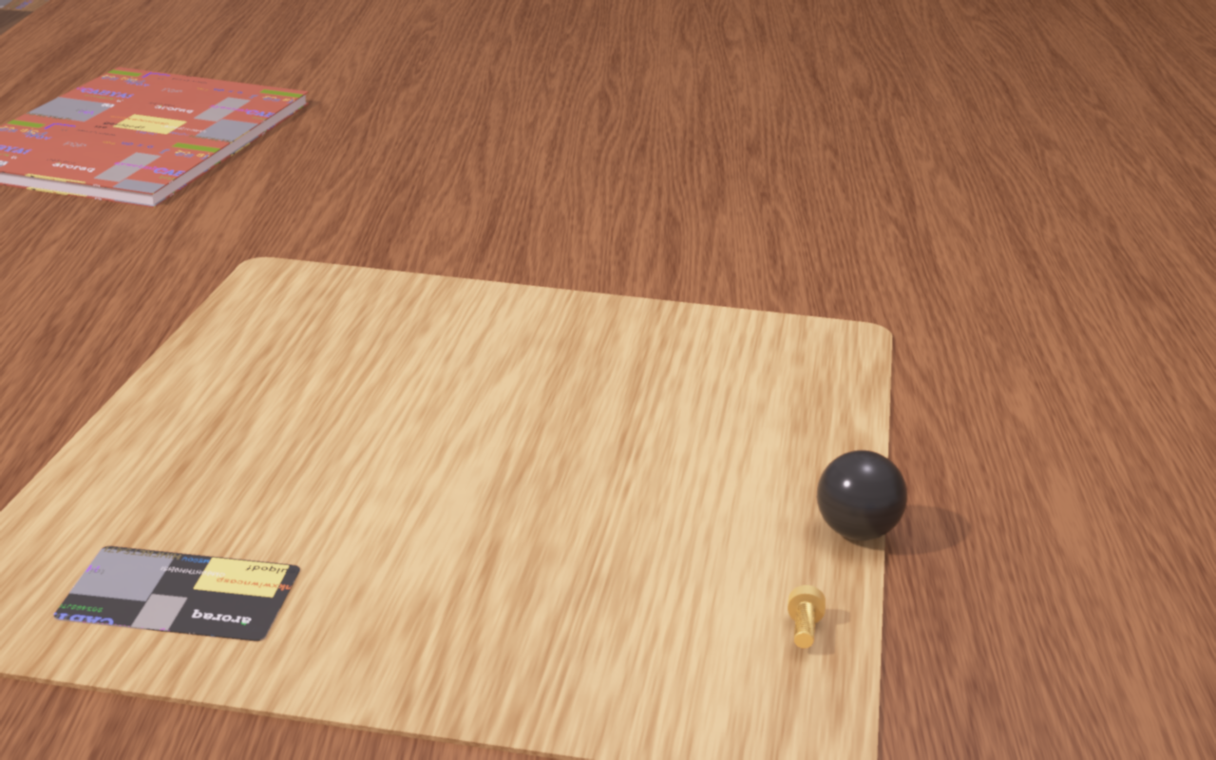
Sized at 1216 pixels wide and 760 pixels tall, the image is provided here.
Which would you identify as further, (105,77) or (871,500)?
(105,77)

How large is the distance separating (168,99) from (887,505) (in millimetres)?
727

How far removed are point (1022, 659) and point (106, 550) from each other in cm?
38.1

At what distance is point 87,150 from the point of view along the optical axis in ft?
3.655

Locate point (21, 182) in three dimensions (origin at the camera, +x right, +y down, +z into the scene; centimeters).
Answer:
(-38.2, -12.8, 107.4)

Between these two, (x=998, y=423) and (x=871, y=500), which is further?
(x=998, y=423)

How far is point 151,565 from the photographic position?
687 millimetres

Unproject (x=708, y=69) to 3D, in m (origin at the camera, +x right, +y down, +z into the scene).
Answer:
(0.084, -0.261, 1.388)

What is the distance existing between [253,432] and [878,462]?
298 millimetres

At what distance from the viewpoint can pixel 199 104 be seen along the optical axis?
1.212 m

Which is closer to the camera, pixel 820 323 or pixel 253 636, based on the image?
pixel 253 636

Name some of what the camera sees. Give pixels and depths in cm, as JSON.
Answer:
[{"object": "card", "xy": [180, 593], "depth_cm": 67.0}, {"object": "bolt", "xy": [806, 613], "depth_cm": 65.9}]

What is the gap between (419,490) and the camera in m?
0.752

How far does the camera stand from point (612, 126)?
124.1 centimetres

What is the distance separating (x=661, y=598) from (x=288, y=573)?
0.156 m

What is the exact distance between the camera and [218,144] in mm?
1136

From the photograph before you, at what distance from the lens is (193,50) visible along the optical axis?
1.371 m

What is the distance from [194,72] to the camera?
1317 mm
